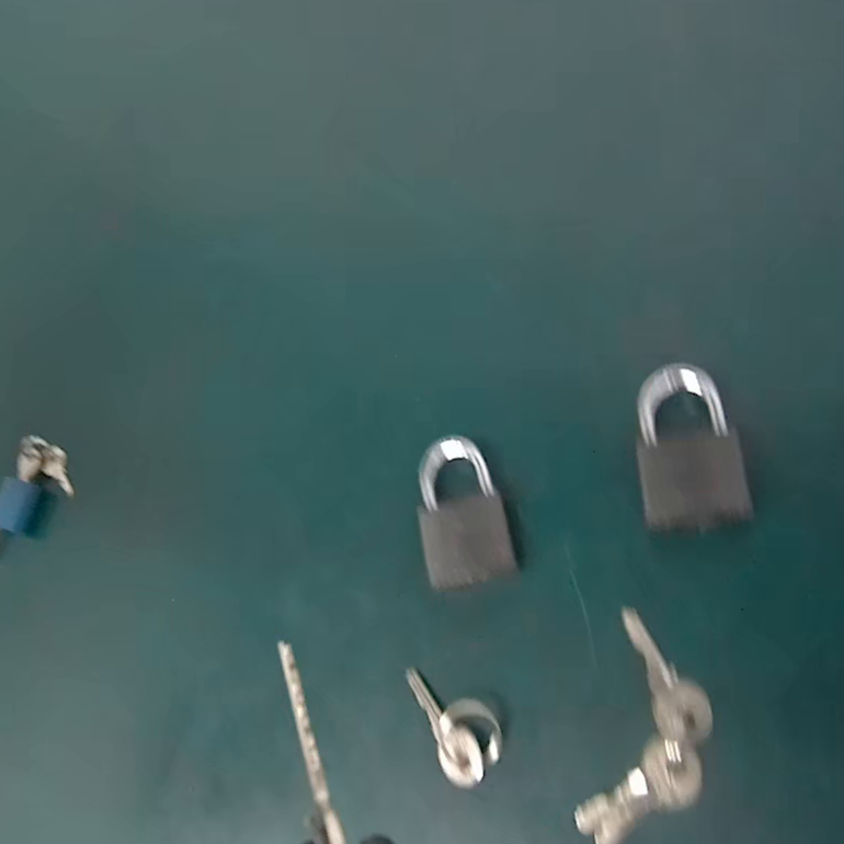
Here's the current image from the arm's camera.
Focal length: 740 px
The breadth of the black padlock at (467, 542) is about 3 centimetres.
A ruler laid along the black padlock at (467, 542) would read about 6 centimetres.
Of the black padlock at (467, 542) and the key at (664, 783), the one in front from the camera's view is the key.
